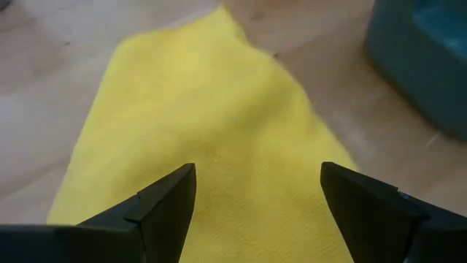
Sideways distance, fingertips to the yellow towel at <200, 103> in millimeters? Left 35 millimeters
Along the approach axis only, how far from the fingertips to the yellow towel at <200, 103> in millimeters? 70 millimeters
